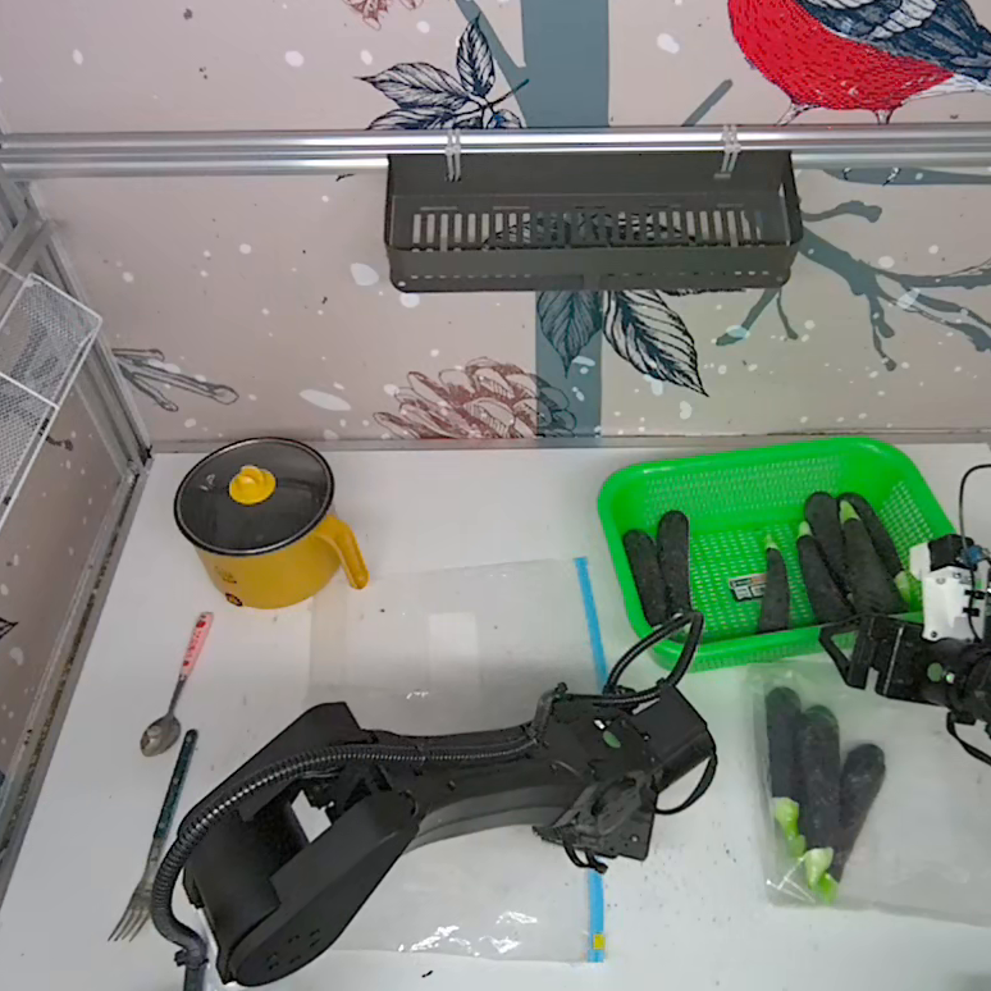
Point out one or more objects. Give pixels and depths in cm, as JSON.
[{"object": "black hanging wire shelf", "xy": [524, 224], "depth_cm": 108.3}, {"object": "eggplant in basket", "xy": [877, 575], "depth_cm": 102.7}]
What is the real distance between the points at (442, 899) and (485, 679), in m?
0.239
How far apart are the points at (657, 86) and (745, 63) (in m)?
0.088
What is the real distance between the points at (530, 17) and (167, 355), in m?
0.607
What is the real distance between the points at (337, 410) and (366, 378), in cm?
6.8
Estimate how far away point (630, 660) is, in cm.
83.2
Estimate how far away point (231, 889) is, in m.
0.481
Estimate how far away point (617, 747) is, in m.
0.666
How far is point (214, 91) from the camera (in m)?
0.922
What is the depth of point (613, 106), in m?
0.952
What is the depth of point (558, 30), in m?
0.899
